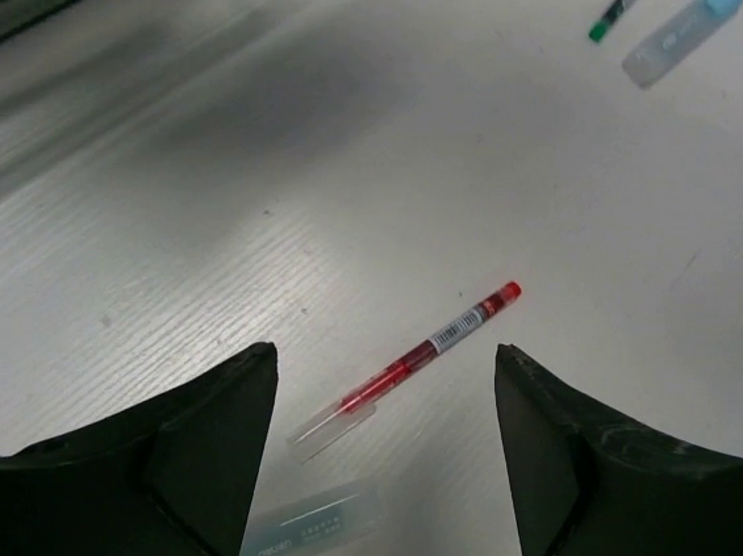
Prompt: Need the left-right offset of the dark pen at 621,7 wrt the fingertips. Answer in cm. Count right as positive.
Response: +14.8

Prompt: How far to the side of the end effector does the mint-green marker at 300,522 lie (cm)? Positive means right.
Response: -4.0

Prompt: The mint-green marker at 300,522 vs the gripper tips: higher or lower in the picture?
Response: lower

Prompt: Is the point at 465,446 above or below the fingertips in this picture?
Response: below

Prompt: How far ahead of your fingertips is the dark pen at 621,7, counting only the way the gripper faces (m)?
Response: 0.282

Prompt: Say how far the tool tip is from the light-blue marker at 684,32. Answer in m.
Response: 0.333

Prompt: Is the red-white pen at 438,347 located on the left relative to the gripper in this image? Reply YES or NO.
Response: NO

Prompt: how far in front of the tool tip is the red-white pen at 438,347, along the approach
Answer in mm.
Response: 63

